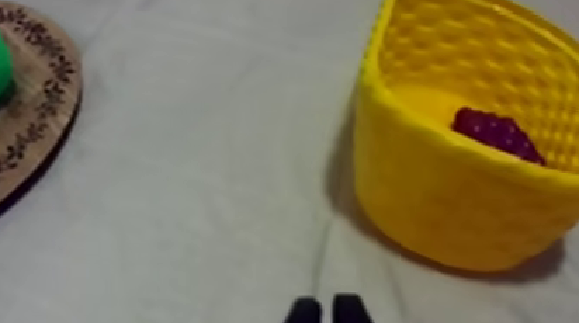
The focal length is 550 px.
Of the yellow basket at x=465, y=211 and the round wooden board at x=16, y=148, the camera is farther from the round wooden board.
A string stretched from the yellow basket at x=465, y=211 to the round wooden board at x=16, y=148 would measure 11.2 in.
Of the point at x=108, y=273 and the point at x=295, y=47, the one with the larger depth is the point at x=295, y=47.
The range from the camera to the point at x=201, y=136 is 15.1 in.
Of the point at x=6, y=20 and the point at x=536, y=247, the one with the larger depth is the point at x=6, y=20.
